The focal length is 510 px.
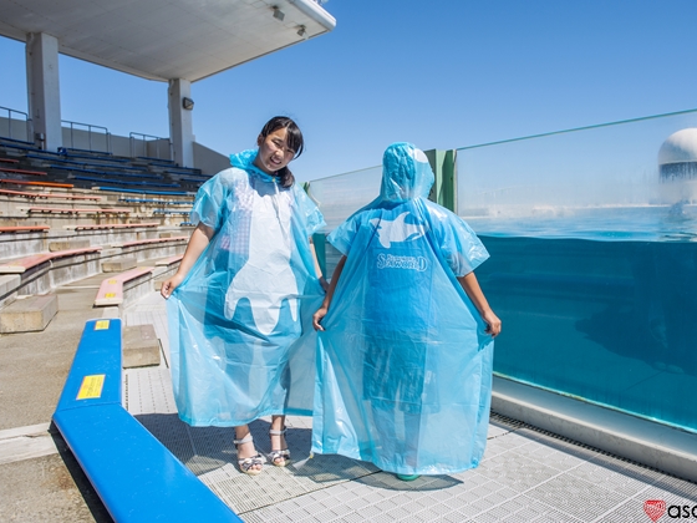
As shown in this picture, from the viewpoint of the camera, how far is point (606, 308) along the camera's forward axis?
2.48 metres

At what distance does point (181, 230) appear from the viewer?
14773 mm

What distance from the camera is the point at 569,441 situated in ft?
8.31

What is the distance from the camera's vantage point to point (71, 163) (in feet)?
59.4

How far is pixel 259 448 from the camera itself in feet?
8.27

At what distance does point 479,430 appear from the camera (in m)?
2.12

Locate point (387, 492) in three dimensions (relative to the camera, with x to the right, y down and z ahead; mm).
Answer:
(161, 947, 2079)

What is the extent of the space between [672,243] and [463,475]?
1386mm

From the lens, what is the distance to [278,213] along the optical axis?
7.61 feet

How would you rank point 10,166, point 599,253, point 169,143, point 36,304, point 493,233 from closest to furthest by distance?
1. point 599,253
2. point 493,233
3. point 36,304
4. point 10,166
5. point 169,143

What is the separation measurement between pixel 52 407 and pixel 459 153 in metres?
2.62

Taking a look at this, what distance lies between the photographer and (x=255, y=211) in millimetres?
2261

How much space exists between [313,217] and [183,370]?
92cm

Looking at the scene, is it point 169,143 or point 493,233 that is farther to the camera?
point 169,143

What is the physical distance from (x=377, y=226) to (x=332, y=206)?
2.53m

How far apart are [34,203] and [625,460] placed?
11989 millimetres

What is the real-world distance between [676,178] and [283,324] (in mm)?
1869

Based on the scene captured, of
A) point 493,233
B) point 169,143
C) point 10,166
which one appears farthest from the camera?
point 169,143

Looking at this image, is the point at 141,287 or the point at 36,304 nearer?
the point at 36,304

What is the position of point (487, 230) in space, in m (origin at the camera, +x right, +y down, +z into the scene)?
(0.87, -0.19, 3.15)

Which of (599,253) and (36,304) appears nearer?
(599,253)

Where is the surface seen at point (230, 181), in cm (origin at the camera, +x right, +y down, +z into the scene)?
(-52, -36, 228)

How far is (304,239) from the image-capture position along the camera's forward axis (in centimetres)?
239
